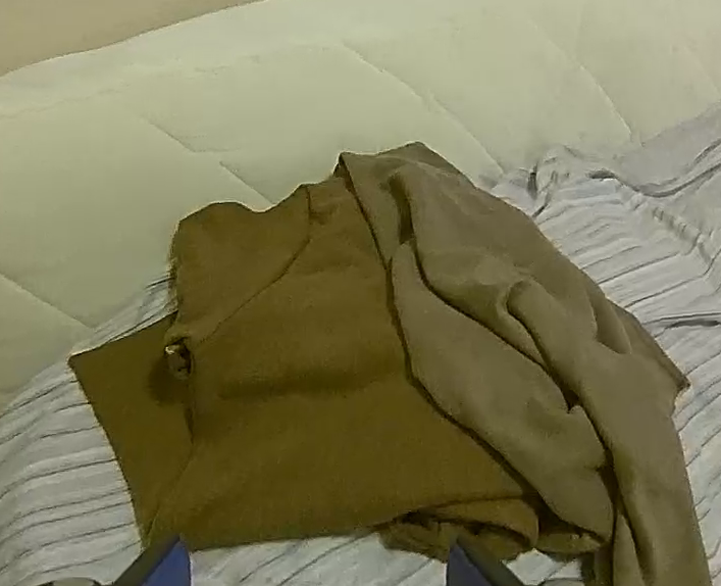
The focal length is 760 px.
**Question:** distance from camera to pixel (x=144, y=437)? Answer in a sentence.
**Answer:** Pixel (x=144, y=437) has a depth from the camera of 20.8 inches.

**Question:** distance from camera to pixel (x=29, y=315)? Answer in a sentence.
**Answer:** Pixel (x=29, y=315) has a depth from the camera of 22.0 inches.

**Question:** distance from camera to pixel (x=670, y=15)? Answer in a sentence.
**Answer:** Pixel (x=670, y=15) has a depth from the camera of 36.5 inches.

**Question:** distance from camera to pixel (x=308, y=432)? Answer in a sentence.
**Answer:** Pixel (x=308, y=432) has a depth from the camera of 18.4 inches.

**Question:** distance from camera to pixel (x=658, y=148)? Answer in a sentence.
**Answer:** Pixel (x=658, y=148) has a depth from the camera of 35.6 inches.

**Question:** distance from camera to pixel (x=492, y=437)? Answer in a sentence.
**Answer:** Pixel (x=492, y=437) has a depth from the camera of 17.1 inches.

